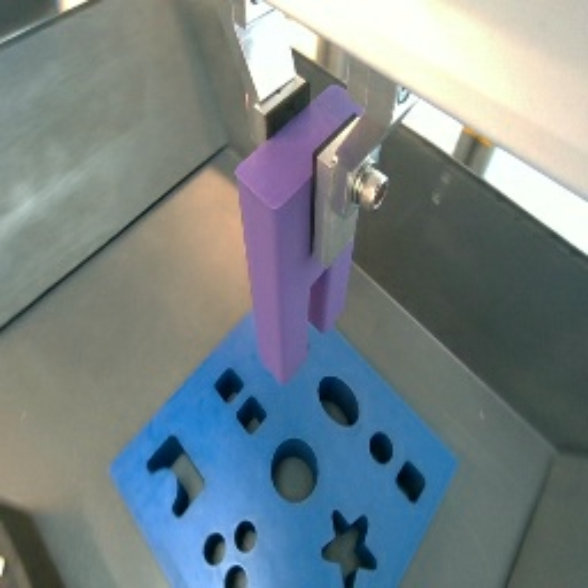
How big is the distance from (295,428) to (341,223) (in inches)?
9.22

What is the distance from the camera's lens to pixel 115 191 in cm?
48.6

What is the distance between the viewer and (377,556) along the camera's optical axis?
294 millimetres

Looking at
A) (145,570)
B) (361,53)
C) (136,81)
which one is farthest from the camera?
(136,81)

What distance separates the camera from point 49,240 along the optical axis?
0.444 meters

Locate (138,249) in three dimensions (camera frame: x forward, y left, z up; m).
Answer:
(0.488, 0.203, 0.046)

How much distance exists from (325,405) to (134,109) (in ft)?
1.247

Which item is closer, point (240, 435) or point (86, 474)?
point (240, 435)

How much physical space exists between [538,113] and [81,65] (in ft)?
1.601

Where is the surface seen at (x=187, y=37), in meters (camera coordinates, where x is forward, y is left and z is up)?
(0.505, 0.142, 0.273)

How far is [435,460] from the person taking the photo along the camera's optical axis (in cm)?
32.9

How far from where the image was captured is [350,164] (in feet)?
0.354

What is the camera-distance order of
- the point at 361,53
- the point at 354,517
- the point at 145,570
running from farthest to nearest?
the point at 145,570
the point at 354,517
the point at 361,53

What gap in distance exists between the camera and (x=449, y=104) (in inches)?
2.63

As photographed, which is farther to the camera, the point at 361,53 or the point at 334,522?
the point at 334,522

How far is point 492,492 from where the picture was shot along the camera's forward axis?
0.365 m

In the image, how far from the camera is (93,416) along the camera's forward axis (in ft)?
1.273

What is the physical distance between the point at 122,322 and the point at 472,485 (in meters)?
0.418

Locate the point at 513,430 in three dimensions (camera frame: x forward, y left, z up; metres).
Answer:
(0.393, -0.250, -0.114)

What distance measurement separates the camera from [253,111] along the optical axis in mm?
128

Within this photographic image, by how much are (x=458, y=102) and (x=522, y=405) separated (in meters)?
0.418

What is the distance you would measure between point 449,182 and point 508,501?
252mm

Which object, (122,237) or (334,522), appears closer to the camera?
(334,522)
